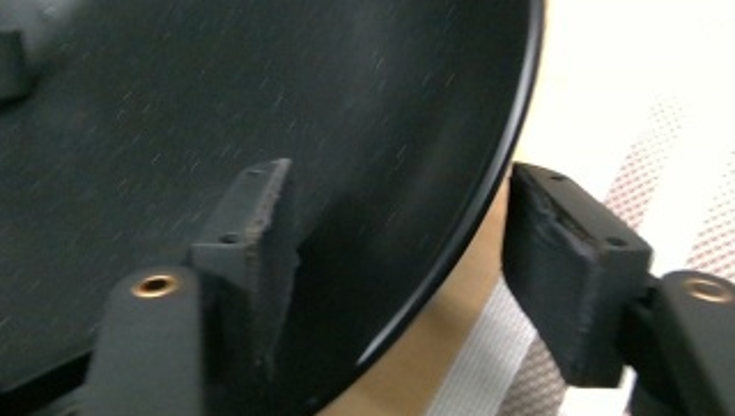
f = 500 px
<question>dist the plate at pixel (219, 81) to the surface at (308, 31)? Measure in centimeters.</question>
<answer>Around 3.7 centimeters.</answer>
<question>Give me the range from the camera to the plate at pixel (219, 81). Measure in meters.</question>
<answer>About 0.174 meters.</answer>
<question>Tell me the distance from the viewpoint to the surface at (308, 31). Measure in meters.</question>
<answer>I'd estimate 0.164 meters.</answer>
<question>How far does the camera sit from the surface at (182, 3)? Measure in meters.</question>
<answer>Around 0.191 meters.</answer>
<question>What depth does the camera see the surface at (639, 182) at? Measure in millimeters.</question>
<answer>Close to 138 millimeters.</answer>
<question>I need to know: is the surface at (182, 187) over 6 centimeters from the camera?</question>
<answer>Yes.</answer>
